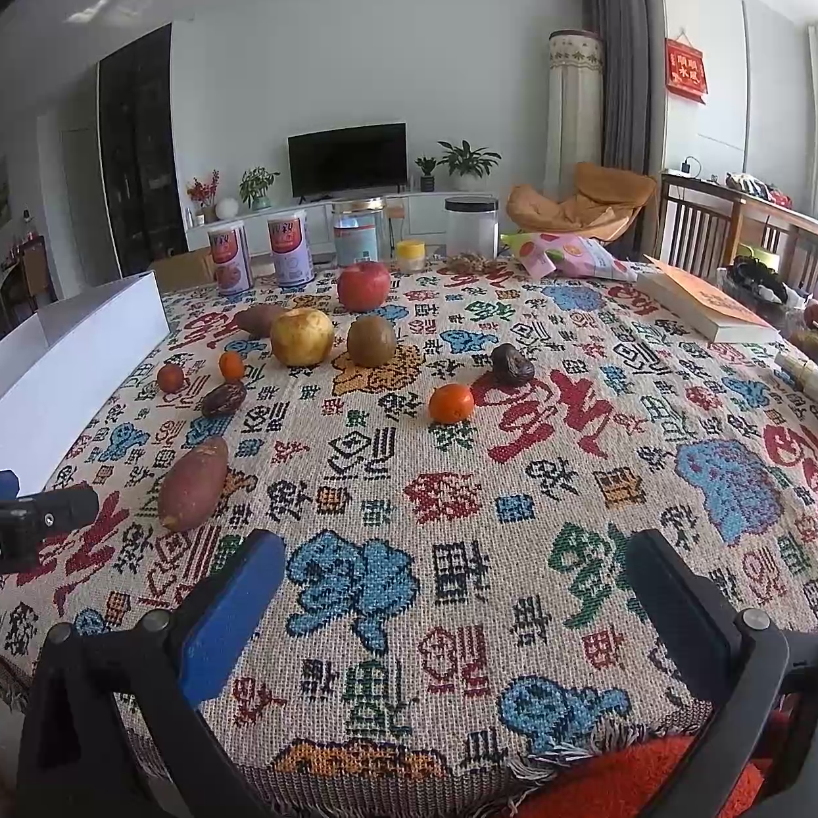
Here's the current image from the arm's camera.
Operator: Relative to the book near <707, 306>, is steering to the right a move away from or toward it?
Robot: toward
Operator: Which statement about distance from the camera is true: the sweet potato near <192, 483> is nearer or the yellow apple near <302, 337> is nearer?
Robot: the sweet potato is nearer
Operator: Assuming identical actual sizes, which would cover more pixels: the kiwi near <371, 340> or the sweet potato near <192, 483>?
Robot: the sweet potato
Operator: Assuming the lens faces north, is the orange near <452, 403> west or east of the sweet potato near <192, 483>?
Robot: east
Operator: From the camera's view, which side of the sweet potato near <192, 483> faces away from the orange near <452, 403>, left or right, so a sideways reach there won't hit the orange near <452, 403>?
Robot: left
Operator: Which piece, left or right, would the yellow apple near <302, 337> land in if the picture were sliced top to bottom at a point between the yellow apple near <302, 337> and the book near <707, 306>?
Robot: left
